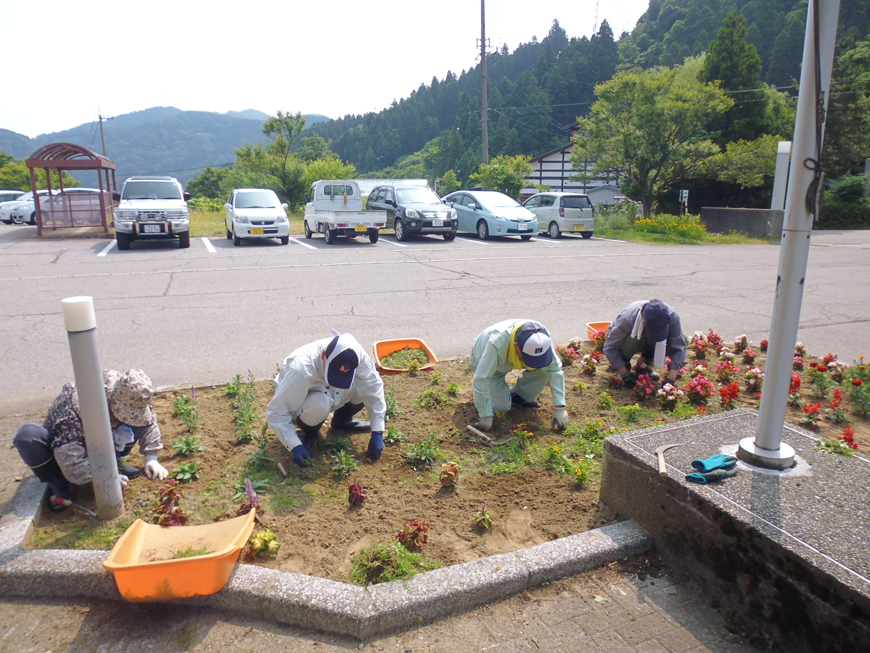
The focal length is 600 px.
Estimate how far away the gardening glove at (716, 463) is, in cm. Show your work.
Opposite edges: (692, 466), (736, 459)
Physical size across the view ≈ 22.0 cm
Apparent size = √((736 - 692)² + (466 - 459)²) = 45 px
Distance from the camera = focal length × physical size / apparent size = 600 × 22.0 / 45 = 293.3 cm
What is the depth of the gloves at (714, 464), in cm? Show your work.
Opposite edges: (692, 466), (736, 459)
Physical size across the view ≈ 21.9 cm
Apparent size = √((736 - 692)² + (466 - 459)²) = 45 px
Distance from the camera = focal length × physical size / apparent size = 600 × 21.9 / 45 = 292.0 cm
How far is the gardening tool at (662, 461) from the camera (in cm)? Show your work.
Opposite edges: (676, 443), (660, 476)
Physical size across the view ≈ 17.3 cm
Apparent size = √((676 - 660)² + (476 - 443)²) = 37 px
Distance from the camera = focal length × physical size / apparent size = 600 × 17.3 / 37 = 280.5 cm
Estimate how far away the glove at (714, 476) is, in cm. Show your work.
Opposite edges: (685, 478), (737, 471)
Physical size across the view ≈ 23.2 cm
Apparent size = √((737 - 685)² + (478 - 471)²) = 52 px
Distance from the camera = focal length × physical size / apparent size = 600 × 23.2 / 52 = 267.7 cm
